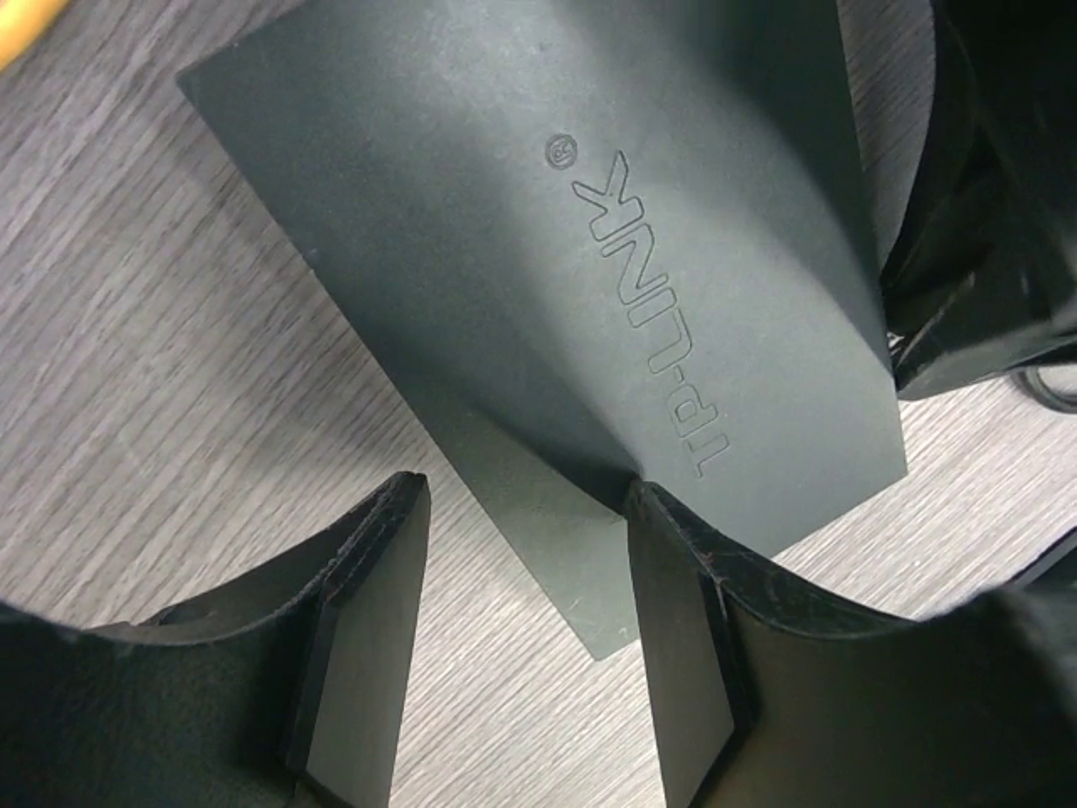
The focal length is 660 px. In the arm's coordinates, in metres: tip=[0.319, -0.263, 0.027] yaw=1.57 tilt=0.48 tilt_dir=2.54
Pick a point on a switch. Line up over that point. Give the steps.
Switch: at (556, 221)
Spot straight below the gripper: (525, 488)
Offset right in the picture ≈ 0.004 m
Offset up in the picture ≈ 0.060 m
Picture right, in the arm's axes = (cos(yaw), sin(yaw)) = (cos(1.57), sin(1.57)) = (0.001, 1.000)
Picture up, in the arm's axes = (-sin(yaw), cos(yaw)) = (-1.000, 0.001)
Move = offset right · picture right + offset up · picture up = 0.004 · (0.001, 1.000) + 0.060 · (-1.000, 0.001) = (-0.060, 0.004) m
Goal = tip + move = (0.319, -0.263) + (-0.060, 0.004) = (0.259, -0.259) m
Distance to move = √((-0.060)² + 0.004²) = 0.060 m
Lined up before the move (within 0.02 m)? 0.060 ≥ 0.02, so no
